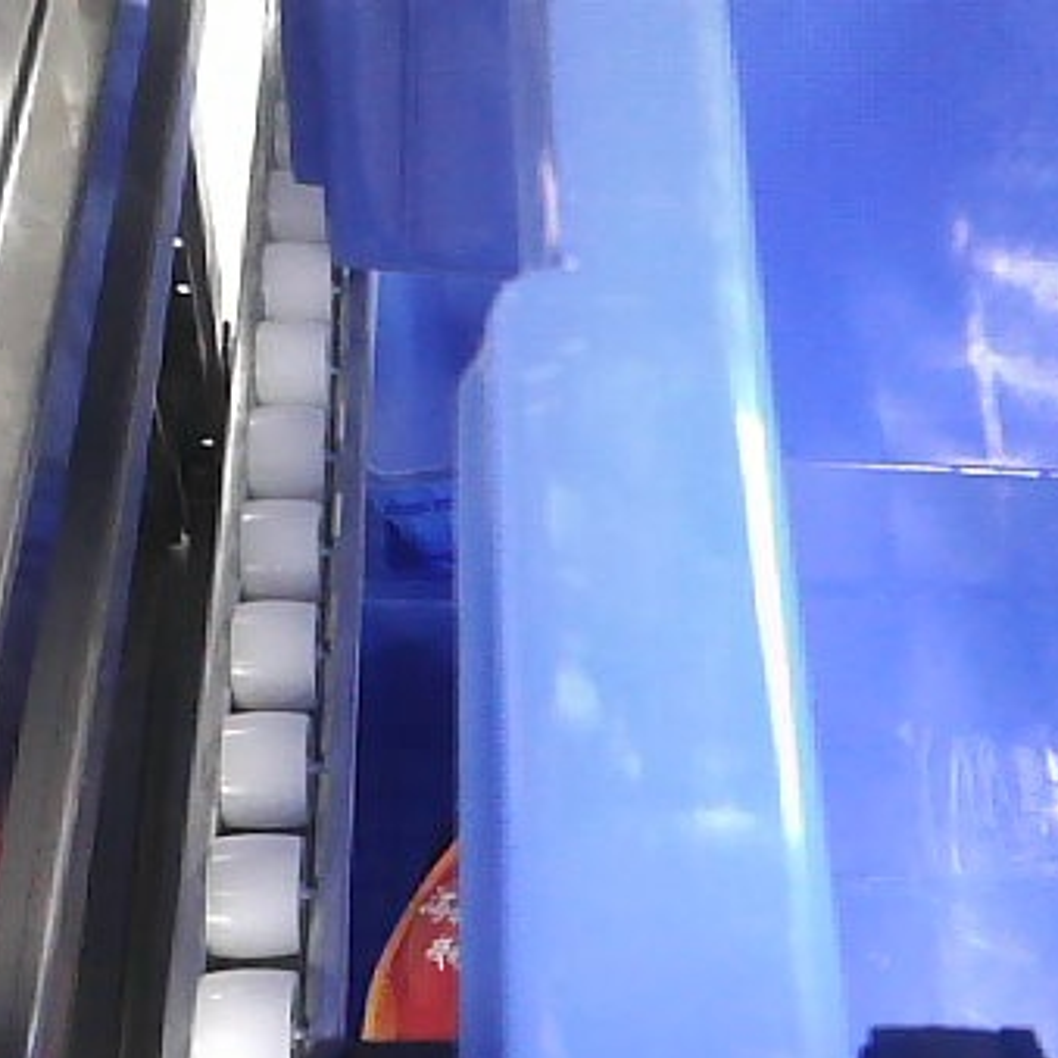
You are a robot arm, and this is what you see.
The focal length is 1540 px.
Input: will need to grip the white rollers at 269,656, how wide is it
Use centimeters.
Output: approximately 2.2 centimeters
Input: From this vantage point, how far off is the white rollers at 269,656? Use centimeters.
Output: approximately 40.9 centimeters
